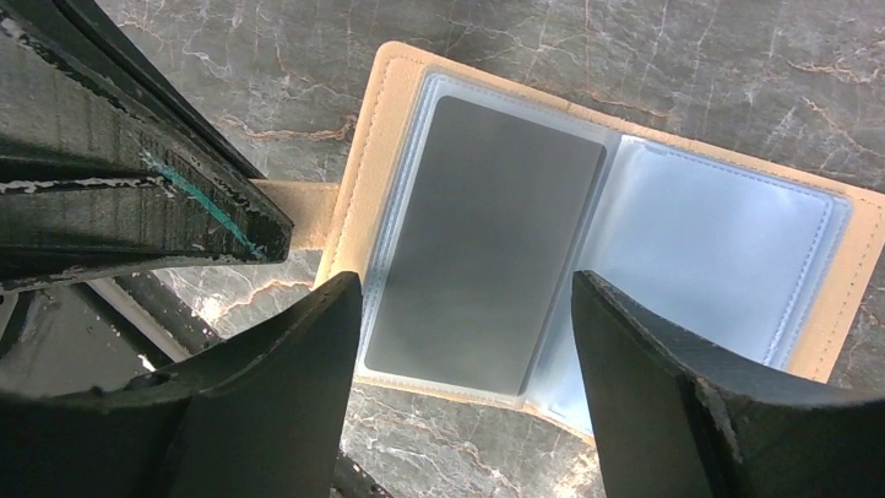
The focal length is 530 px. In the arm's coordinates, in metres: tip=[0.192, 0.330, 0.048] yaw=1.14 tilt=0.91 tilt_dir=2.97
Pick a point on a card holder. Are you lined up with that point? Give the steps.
Card holder: pixel (510, 189)
Where the gripper would land if lowered vertically: (478, 277)
Error right in the picture ~ 0.010 m
Error up in the picture ~ 0.027 m
Picture right, in the arm's axes = (cos(yaw), sin(yaw)) = (cos(1.14), sin(1.14)) = (0.418, 0.909)
Picture up, in the arm's axes = (-sin(yaw), cos(yaw)) = (-0.909, 0.418)
Move = error right * picture right + error up * picture up = 0.010 * (0.418, 0.909) + 0.027 * (-0.909, 0.418) = (-0.020, 0.020) m
Goal = tip + move = (0.192, 0.330) + (-0.020, 0.020) = (0.172, 0.350) m
Length of the move = sqrt((-0.020)**2 + 0.020**2) = 0.028 m
Lined up (within 0.02 m)? 0.028 >= 0.02, so no
